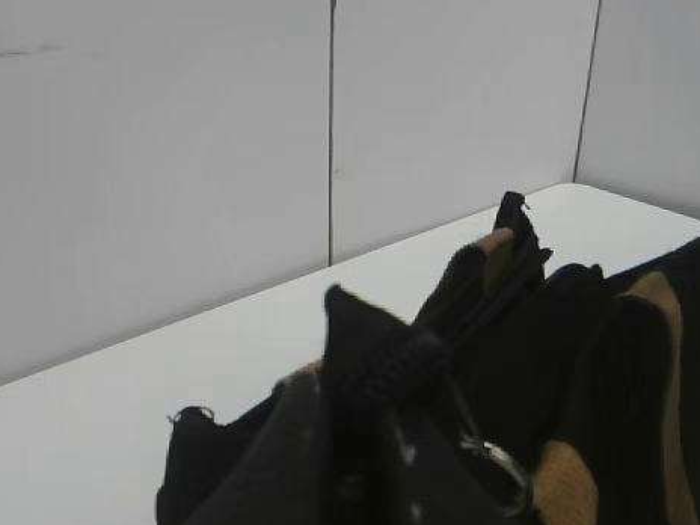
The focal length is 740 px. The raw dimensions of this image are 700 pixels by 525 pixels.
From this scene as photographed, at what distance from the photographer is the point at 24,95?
47.7cm

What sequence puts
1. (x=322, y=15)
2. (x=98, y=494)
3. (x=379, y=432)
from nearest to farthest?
(x=379, y=432) → (x=98, y=494) → (x=322, y=15)

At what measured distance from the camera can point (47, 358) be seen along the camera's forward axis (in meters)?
0.55

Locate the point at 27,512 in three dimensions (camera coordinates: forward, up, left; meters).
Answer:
(0.410, -0.136, 0.176)

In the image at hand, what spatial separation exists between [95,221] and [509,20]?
1.509 feet

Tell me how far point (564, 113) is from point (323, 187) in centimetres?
36.1

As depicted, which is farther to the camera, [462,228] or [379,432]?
[462,228]

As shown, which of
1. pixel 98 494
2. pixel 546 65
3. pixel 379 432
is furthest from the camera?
pixel 546 65

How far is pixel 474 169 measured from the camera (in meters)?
0.80

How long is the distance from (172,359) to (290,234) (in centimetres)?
17.1

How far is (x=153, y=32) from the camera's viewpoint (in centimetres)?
51.5

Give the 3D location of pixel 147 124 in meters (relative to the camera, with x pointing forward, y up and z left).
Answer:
(0.538, 0.101, 0.149)

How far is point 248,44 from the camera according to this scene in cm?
56.6

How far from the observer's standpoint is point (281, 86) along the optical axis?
1.971 ft

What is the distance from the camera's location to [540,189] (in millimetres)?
889

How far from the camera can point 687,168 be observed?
82.1 centimetres

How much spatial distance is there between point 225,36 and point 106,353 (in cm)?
25.3

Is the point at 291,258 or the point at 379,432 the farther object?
the point at 291,258

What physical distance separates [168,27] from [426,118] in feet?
0.95

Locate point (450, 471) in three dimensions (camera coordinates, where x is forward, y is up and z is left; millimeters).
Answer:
(89, -25, -12)

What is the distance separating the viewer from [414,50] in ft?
2.23

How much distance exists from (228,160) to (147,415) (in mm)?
214
